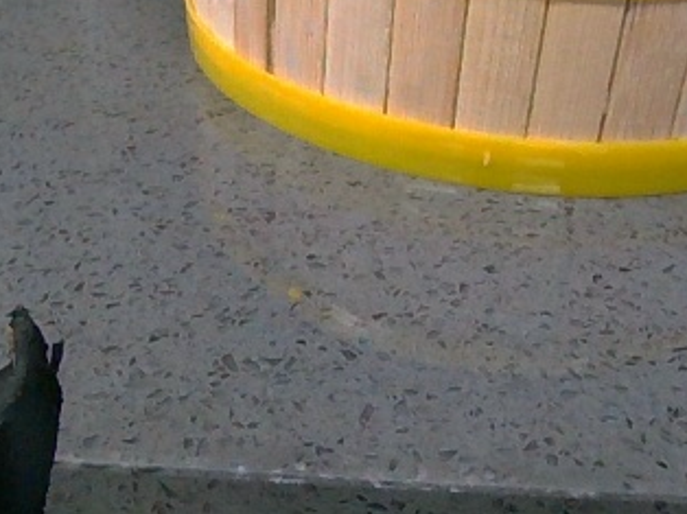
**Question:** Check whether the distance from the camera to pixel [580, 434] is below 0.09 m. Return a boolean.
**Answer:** False

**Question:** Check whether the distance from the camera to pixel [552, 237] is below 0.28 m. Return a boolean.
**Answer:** True

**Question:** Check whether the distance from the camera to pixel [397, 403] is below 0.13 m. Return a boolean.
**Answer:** False

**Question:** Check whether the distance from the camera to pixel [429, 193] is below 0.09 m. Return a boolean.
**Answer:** False

